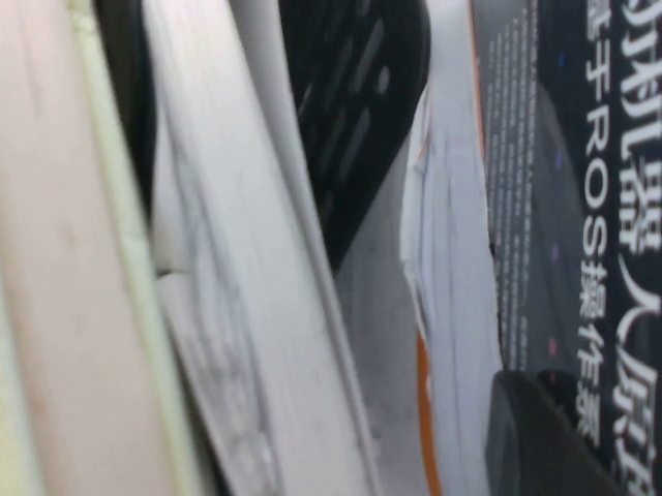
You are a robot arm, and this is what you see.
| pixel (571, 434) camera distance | 8.5 centimetres. |
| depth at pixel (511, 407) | 9.7 centimetres. |
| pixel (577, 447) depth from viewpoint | 8.2 centimetres. |
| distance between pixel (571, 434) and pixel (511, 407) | 1.3 centimetres. |
